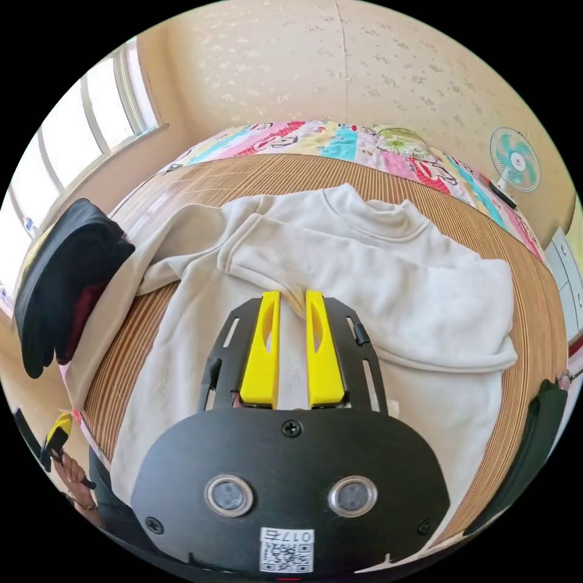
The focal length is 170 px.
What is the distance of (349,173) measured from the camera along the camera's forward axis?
0.44 m

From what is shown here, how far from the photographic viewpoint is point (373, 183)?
41.7 centimetres

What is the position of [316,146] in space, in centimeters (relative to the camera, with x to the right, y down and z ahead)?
(11.4, -72.5, 61.6)

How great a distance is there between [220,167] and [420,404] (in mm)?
935

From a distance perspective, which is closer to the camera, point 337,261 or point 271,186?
point 337,261

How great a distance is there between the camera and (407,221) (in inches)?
11.74

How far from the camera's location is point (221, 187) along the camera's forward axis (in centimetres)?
46.2

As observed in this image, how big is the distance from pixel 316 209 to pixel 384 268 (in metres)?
0.19

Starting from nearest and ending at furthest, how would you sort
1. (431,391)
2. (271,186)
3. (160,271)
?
1. (431,391)
2. (160,271)
3. (271,186)

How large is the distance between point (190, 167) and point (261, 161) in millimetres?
494

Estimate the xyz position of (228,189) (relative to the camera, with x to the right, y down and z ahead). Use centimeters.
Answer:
(-19.9, -33.7, 44.6)

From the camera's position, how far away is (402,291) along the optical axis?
0.23m

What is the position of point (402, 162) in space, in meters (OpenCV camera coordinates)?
(0.542, -0.666, 0.568)

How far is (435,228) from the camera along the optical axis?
11.13 inches

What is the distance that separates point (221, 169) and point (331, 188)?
51.4 cm

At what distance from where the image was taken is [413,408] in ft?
0.54

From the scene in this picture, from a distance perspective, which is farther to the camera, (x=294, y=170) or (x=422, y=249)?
(x=294, y=170)

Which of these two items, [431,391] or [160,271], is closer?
[431,391]

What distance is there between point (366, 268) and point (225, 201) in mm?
413

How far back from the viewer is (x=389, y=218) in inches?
11.41

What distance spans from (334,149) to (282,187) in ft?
1.54

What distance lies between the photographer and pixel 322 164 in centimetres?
48.2

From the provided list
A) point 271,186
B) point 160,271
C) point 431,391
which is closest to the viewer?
point 431,391
